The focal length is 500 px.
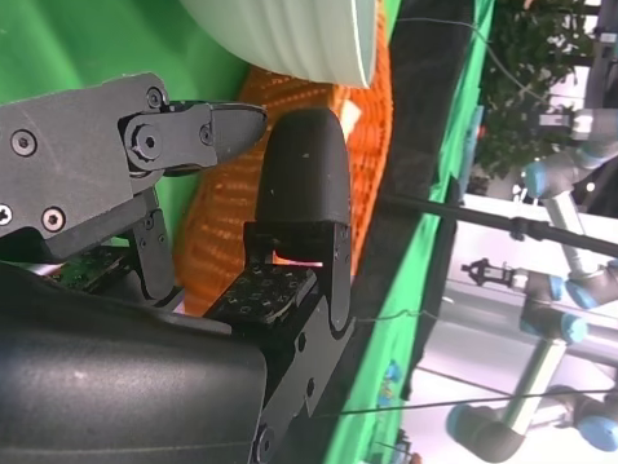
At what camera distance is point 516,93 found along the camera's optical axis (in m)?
4.106

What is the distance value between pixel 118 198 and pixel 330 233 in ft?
0.224

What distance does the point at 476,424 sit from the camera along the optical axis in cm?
141.9

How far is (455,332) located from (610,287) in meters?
0.524

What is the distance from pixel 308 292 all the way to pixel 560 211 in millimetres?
1665

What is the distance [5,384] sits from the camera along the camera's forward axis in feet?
0.193

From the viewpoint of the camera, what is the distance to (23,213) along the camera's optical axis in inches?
3.59

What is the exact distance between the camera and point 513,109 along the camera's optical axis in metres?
4.078

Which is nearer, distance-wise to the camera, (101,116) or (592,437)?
(101,116)

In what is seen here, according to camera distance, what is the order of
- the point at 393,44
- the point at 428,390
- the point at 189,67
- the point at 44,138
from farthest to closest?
1. the point at 428,390
2. the point at 393,44
3. the point at 189,67
4. the point at 44,138

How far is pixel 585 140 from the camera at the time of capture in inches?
48.85

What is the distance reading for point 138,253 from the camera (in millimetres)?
150

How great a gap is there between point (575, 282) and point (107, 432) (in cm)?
179.5

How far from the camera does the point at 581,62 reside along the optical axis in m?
4.163

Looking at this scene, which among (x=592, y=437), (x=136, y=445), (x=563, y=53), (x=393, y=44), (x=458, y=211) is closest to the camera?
(x=136, y=445)

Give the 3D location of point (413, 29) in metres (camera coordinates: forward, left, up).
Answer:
(1.113, -0.226, 0.444)

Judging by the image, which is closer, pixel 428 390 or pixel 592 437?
pixel 592 437

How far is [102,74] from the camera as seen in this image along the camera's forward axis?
232 millimetres

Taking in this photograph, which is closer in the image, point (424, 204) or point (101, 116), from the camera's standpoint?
point (101, 116)

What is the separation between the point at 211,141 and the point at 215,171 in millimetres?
204

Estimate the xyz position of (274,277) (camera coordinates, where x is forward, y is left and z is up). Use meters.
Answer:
(0.152, 0.011, -0.014)

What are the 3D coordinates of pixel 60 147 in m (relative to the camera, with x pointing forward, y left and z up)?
(0.097, 0.050, 0.017)

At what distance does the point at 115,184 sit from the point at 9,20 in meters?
0.119
